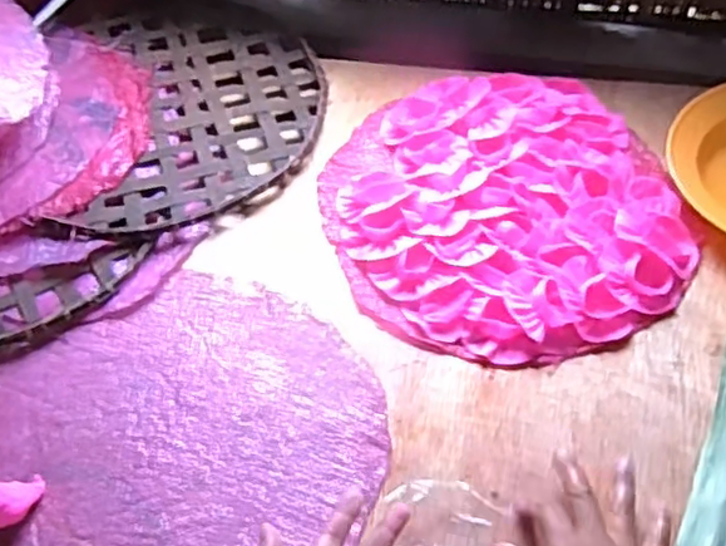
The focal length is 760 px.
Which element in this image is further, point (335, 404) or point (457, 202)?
point (457, 202)

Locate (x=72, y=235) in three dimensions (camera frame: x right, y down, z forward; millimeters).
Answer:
(-275, -36, 696)

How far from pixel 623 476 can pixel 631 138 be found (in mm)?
378

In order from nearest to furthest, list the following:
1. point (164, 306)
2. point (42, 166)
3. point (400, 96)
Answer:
1. point (164, 306)
2. point (42, 166)
3. point (400, 96)

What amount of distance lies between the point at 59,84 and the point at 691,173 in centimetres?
65.1

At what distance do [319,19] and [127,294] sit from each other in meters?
0.53

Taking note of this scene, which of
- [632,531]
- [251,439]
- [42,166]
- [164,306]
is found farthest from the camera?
[42,166]

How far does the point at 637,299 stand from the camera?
2.234 ft

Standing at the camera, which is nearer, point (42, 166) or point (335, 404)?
point (335, 404)

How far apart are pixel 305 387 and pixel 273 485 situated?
0.295 ft

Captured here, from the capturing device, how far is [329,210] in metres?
0.75

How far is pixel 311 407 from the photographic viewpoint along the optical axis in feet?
2.01

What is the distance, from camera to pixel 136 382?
2.029ft

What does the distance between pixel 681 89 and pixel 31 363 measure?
2.260ft

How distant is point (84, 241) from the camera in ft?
2.27

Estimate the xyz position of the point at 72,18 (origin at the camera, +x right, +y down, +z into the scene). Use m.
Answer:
(-0.355, -0.310, 0.918)

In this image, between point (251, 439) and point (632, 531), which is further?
point (251, 439)

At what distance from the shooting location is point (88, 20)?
0.92 m

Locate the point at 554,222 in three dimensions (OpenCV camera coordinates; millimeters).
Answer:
(171, -43, 718)

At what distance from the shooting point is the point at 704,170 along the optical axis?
779mm

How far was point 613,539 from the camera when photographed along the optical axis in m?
0.51

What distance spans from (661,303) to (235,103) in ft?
1.53

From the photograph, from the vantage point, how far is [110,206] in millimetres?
718
